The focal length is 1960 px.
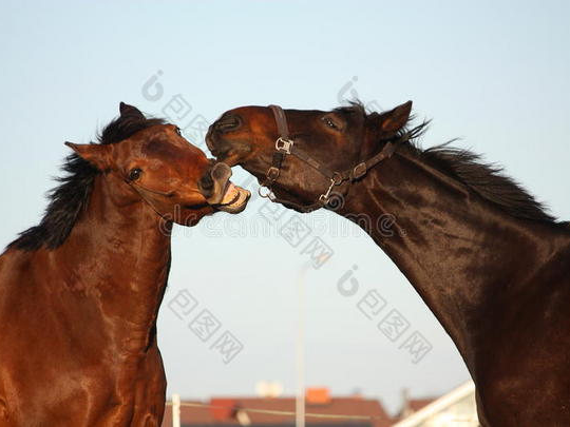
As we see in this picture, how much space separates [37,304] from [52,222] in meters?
0.67

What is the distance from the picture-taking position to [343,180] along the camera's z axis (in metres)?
12.8

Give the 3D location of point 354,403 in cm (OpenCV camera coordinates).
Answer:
(268, 738, 7625)

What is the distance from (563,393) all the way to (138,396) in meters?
3.01

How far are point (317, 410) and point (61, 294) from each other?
196 ft

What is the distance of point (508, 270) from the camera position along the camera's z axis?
40.0 ft

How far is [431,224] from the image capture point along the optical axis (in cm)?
1261

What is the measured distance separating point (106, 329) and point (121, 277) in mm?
385

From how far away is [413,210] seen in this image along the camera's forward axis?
41.5 ft

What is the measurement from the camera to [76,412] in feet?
40.3

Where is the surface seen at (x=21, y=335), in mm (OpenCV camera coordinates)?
(-1712, 796, 12764)

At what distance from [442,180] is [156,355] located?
2.29 metres

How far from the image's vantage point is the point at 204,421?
7012cm

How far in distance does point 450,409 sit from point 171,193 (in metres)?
10.8

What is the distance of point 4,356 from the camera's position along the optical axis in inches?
499

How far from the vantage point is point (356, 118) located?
1301cm

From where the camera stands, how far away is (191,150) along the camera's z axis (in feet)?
43.5

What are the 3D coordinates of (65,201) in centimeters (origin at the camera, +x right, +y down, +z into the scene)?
(-150, -8, 1348)
